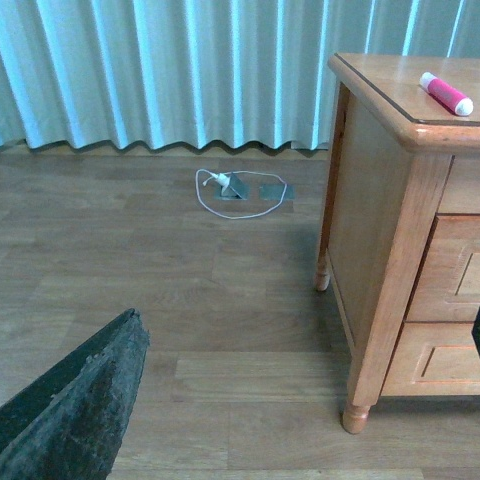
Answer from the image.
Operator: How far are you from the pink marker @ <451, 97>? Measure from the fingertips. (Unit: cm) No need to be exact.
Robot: 35 centimeters.
